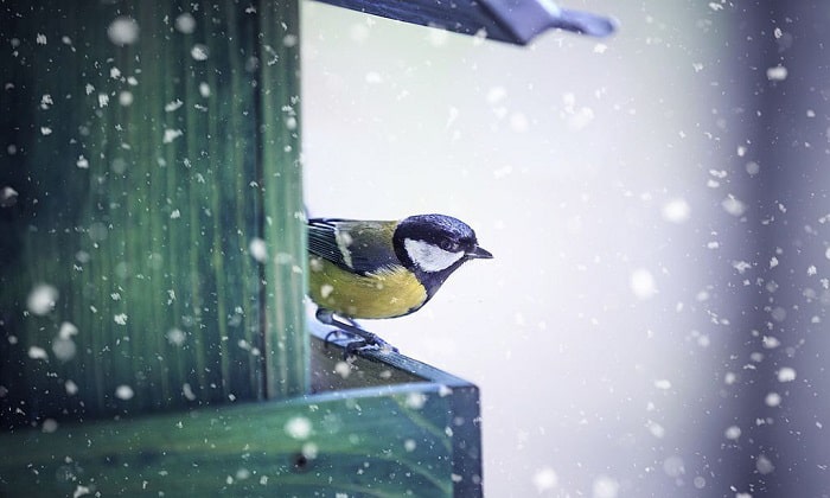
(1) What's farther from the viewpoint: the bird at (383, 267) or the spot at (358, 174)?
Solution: I'd go with the spot at (358, 174).
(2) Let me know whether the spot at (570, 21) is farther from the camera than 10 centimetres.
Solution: yes
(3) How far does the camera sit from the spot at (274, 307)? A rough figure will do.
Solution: 27 centimetres, roughly.
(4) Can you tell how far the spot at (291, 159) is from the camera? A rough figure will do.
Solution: Roughly 27 centimetres.
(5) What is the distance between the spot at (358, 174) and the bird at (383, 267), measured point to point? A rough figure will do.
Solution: Estimated: 13 centimetres.
